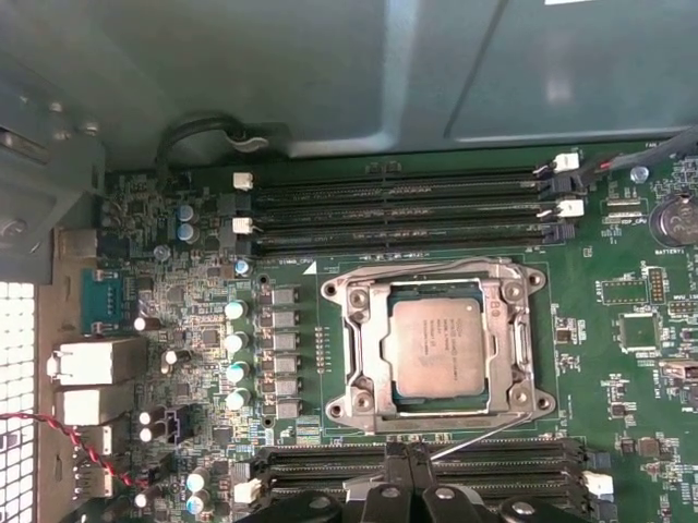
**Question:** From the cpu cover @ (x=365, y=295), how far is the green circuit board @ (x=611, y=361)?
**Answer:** 4.5 inches

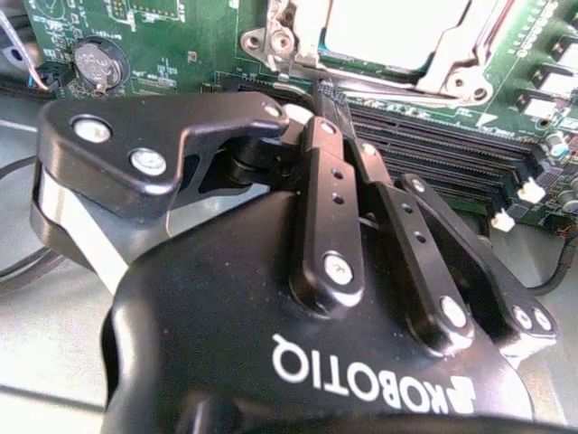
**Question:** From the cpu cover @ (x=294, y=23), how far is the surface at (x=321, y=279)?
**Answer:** 4.1 inches

